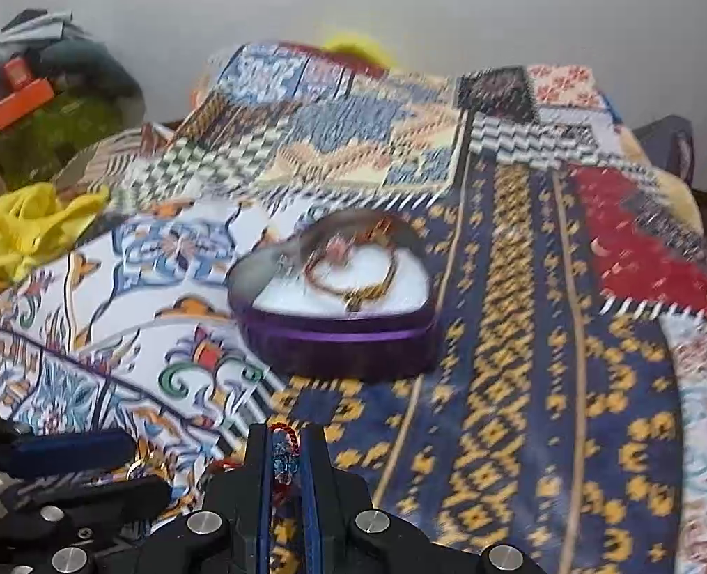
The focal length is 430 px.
[request] How far off is the point at (620, 471) from whoever took this picture? Give it in inches. Tell me briefly.
[reply] Approximately 5.1 in.
[request] From where the camera stands, is the point at (480, 230) or the point at (79, 25) closer? Tell me briefly.
[reply] The point at (480, 230) is the nearer one.
[request] checking depth order, the point at (222, 313) or the point at (159, 42) nearer the camera? Tell me briefly.
[reply] The point at (222, 313) is in front.
[request] What depth would a depth sensor at the camera report for the point at (251, 141)? Give it in inches. Tell me briefly.
[reply] The depth is 16.5 in.
[request] Checking: how far is the point at (21, 463) from my camera right now? Give it in inches. Tell me briefly.
[reply] The point at (21, 463) sits about 4.6 in away.
